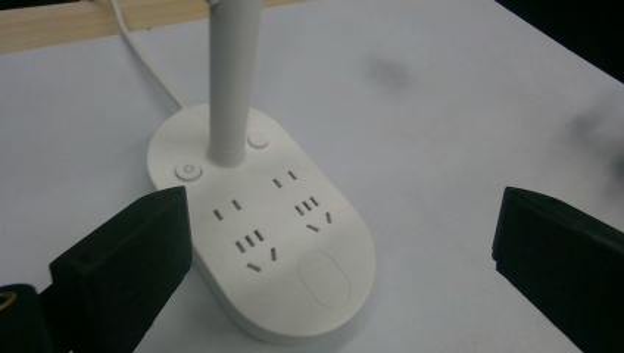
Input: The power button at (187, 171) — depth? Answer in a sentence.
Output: It's roughly 19.9cm from the lens.
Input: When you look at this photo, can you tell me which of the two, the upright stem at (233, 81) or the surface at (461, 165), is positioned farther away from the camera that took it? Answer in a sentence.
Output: I think the surface at (461, 165).
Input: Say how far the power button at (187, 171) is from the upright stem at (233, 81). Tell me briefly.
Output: Estimated: 7.2cm.
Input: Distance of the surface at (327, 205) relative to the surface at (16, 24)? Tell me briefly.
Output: Looks like 34.7cm.
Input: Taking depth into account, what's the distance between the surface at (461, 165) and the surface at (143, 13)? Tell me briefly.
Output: Close to 37.1cm.
